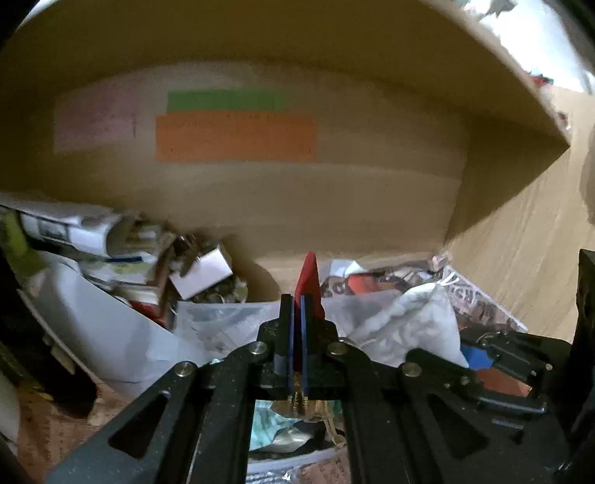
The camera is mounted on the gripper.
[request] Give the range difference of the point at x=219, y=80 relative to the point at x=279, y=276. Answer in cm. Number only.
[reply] -15.9
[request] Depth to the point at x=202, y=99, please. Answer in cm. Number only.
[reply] 22.9
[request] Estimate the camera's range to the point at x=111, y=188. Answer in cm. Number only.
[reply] 24.1
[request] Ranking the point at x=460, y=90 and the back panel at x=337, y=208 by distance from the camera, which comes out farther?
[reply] back panel at x=337, y=208
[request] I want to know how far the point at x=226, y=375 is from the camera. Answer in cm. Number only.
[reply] 6.5
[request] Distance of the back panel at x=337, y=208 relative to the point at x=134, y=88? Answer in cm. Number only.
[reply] 33.1
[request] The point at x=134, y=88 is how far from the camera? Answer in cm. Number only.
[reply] 19.3
